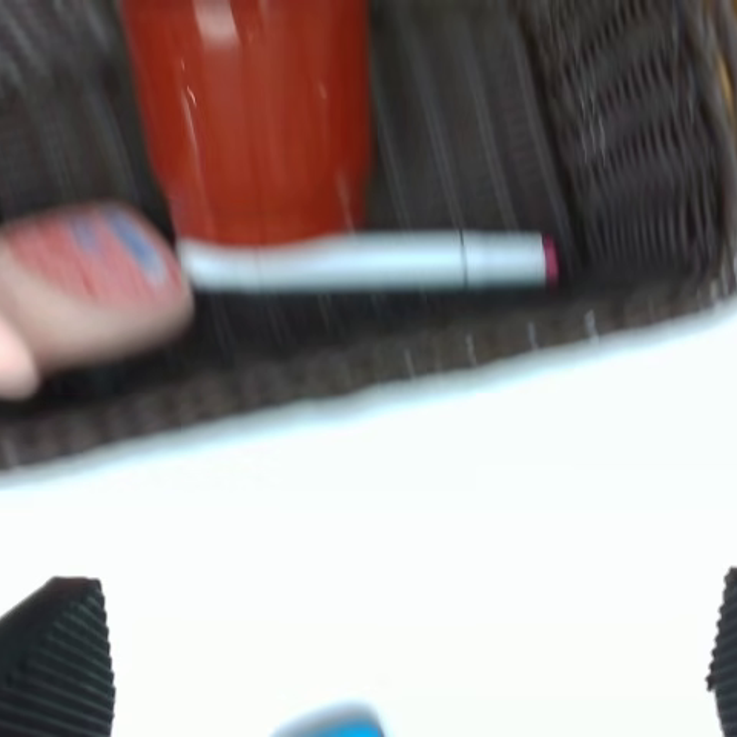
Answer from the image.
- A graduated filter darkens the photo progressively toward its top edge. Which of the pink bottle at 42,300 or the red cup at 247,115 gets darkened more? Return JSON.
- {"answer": "the red cup"}
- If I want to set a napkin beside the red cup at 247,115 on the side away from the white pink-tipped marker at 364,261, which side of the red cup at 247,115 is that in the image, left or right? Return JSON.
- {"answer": "left"}
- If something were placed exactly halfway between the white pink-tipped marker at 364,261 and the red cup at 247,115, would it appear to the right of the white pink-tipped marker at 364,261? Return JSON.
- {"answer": "no"}
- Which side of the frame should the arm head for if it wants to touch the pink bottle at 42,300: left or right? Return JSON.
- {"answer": "left"}
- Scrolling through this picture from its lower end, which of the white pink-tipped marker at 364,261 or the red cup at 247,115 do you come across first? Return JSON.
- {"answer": "the white pink-tipped marker"}
